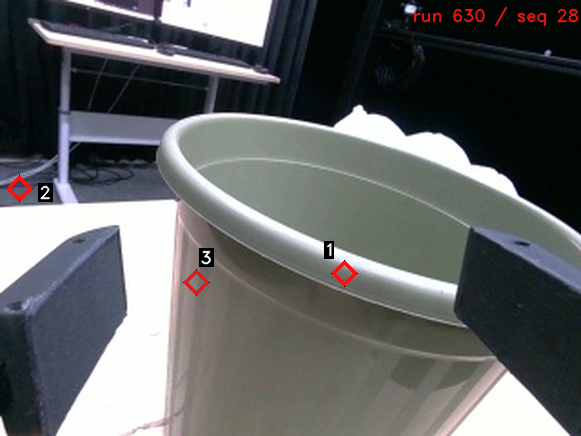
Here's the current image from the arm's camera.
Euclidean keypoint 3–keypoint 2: 2.176 meters
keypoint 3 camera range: 0.171 meters
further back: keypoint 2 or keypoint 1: keypoint 2
